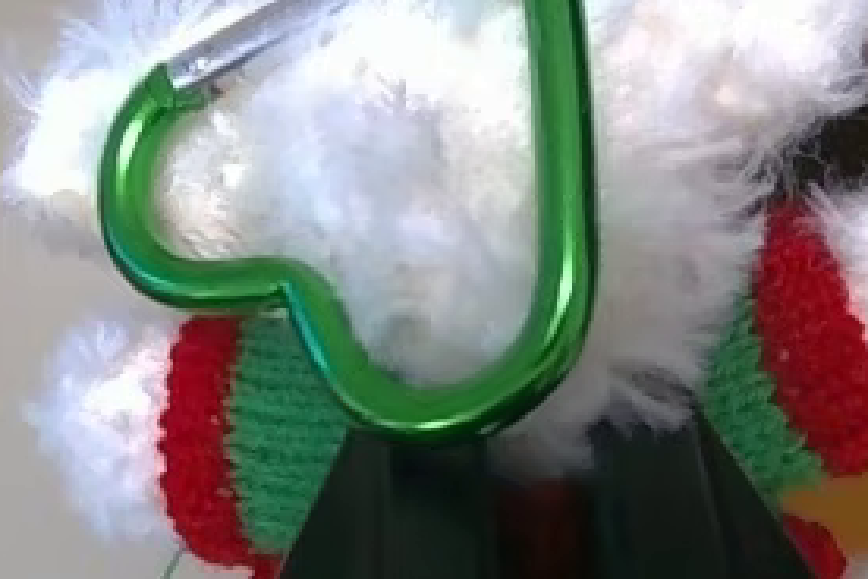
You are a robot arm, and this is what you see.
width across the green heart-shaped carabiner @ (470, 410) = 3.3 centimetres
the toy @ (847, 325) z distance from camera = 9.7 centimetres
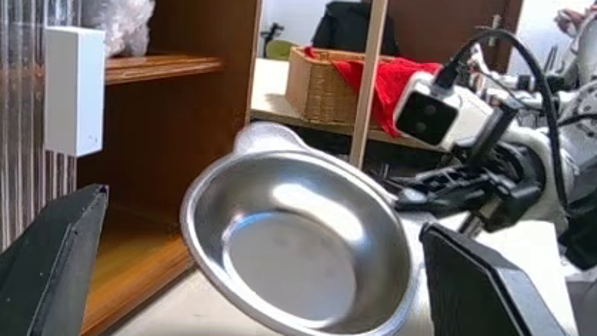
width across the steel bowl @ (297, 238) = 14.1 centimetres
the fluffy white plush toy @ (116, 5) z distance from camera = 36.5 centimetres
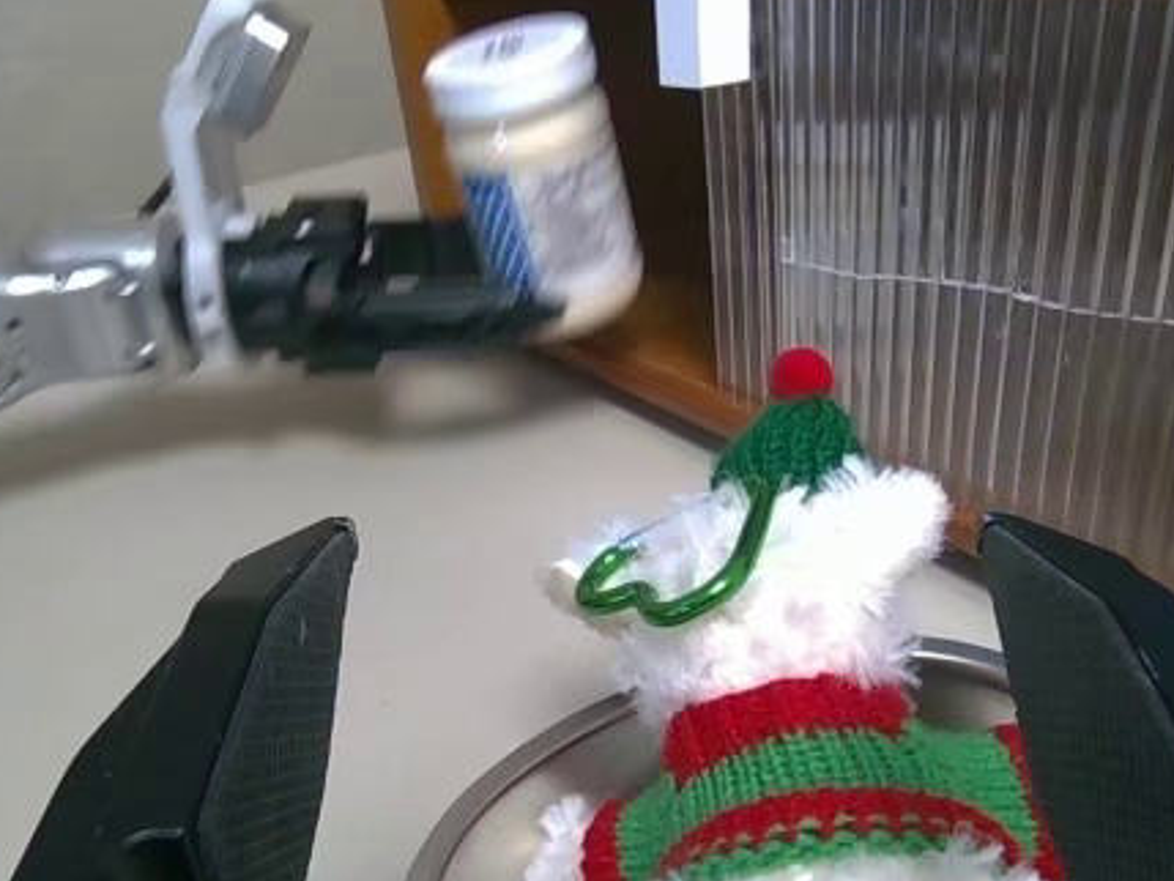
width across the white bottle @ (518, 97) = 5.3 centimetres
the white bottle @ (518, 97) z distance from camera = 34.1 centimetres
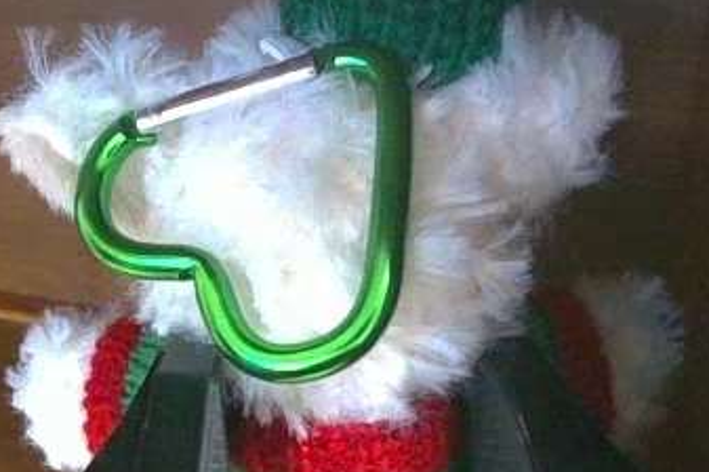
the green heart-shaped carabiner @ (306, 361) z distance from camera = 8.7 centimetres
